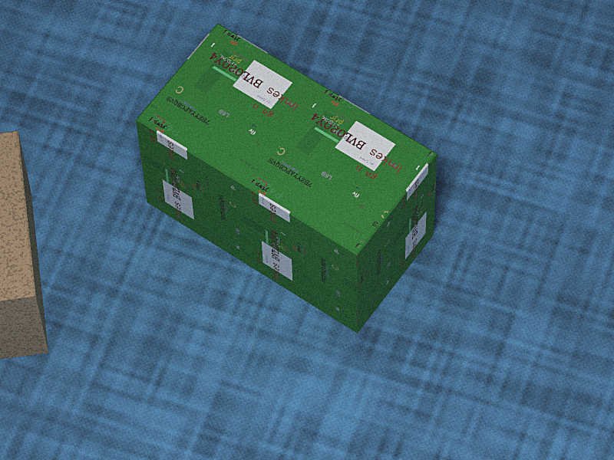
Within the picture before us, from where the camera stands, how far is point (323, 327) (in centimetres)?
128.5

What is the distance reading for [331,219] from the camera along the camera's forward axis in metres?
1.223

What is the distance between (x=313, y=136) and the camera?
1.243 m

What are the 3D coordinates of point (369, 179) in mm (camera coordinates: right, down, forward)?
(27, -22, 1233)

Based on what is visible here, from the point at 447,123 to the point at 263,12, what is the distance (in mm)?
108

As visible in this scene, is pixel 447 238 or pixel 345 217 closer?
pixel 345 217

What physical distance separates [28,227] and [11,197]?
0.052ft

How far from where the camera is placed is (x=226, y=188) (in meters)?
1.247

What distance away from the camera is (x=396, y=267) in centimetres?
128.1

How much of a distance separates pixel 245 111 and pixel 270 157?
0.026 meters

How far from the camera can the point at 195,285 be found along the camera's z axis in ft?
4.254

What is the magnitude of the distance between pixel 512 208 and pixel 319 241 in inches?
4.88

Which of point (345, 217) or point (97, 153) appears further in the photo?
point (97, 153)

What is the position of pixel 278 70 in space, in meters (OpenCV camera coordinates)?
(-0.013, -0.071, 1.260)

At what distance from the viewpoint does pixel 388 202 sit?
1227 millimetres

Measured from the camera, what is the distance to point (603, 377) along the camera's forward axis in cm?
127.1

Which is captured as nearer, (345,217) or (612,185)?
(345,217)
